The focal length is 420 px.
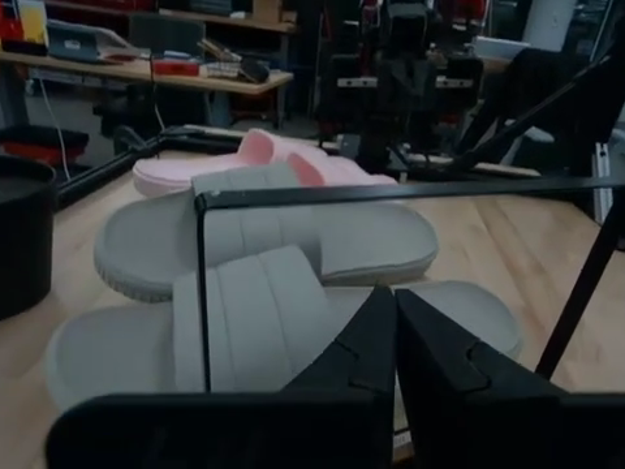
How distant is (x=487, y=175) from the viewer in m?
0.77

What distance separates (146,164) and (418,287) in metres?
0.32

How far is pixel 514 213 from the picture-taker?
2.174 feet

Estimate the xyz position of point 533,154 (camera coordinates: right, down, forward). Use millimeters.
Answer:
(1094, -397, 1986)

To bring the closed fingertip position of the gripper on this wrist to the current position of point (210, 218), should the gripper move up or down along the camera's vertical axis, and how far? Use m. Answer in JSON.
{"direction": "up", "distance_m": 0.031}

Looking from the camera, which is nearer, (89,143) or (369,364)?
(369,364)

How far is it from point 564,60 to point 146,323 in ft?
7.79

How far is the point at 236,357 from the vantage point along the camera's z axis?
7.79 inches

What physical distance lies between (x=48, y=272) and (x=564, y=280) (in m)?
0.54

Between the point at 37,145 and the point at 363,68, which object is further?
the point at 37,145

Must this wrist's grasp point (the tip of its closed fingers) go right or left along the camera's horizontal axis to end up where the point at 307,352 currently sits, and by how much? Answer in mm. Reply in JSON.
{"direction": "left", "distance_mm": 23}

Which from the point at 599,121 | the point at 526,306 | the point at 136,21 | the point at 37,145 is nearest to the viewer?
the point at 526,306

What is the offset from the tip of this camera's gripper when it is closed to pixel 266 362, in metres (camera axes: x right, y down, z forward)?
(-0.042, 0.039, 0.089)

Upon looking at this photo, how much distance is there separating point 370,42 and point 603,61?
0.39 metres

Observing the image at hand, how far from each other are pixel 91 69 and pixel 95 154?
101.2 centimetres

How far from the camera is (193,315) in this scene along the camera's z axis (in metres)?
0.22

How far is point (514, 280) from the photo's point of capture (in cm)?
46.9

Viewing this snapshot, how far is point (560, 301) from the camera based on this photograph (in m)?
0.44

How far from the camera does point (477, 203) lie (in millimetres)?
684

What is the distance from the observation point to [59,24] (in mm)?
2236

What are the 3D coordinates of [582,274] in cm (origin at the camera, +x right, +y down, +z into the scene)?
(16.0, 2.4, 23.3)

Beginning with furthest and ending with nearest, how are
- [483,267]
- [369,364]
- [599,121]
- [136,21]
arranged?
[136,21] → [599,121] → [483,267] → [369,364]

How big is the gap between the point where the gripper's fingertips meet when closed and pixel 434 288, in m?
0.20

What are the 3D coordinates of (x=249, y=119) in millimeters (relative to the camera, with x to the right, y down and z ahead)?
(-572, -1062, 3977)

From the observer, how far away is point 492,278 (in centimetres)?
47.1

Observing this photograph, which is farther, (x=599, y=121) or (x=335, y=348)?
(x=599, y=121)

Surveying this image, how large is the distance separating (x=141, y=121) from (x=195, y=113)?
351 mm
